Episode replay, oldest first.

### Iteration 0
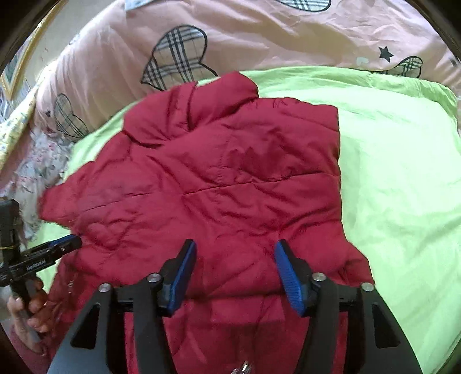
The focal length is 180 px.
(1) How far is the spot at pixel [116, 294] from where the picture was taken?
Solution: 6.2 centimetres.
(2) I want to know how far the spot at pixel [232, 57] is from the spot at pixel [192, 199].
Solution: 31.5 centimetres.
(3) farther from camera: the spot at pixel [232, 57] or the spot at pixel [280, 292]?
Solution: The spot at pixel [232, 57].

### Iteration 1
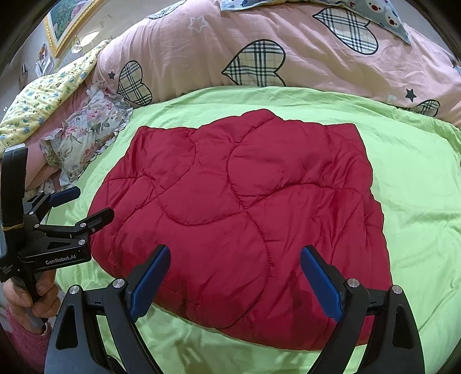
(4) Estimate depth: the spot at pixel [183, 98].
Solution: 49.4 centimetres.
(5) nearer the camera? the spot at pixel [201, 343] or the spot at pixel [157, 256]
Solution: The spot at pixel [157, 256].
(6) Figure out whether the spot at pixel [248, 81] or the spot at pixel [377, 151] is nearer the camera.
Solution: The spot at pixel [377, 151].
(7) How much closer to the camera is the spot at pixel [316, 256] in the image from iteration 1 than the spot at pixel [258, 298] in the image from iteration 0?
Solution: 2.0 centimetres.
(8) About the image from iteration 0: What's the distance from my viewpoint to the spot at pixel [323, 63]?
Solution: 26.3 centimetres.
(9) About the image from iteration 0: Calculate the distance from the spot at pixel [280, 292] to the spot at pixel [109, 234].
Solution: 18.3 centimetres.
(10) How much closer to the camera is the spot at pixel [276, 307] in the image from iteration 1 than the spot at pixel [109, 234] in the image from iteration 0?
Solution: 3.9 centimetres.
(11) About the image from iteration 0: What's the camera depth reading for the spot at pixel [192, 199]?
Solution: 16.3 centimetres.
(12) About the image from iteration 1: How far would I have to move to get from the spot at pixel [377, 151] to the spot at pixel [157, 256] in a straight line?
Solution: 42.2 centimetres.
